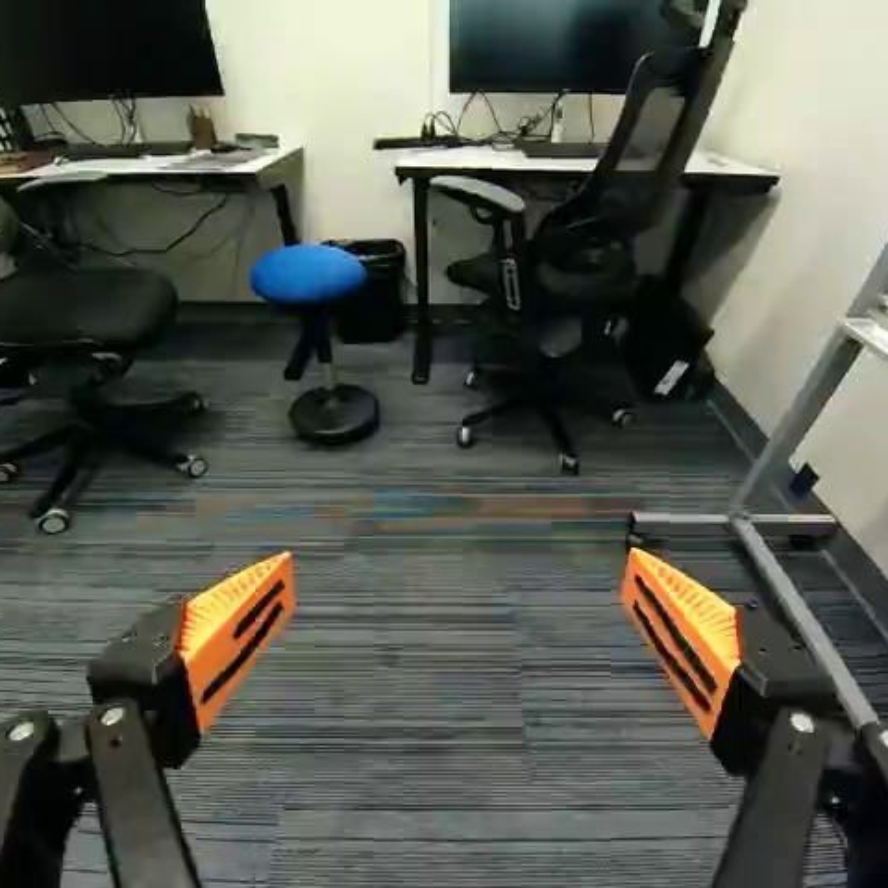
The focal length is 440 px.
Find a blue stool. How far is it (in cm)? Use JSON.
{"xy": [304, 278], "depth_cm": 114.6}
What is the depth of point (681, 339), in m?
1.71
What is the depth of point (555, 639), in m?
1.02
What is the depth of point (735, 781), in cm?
80.7
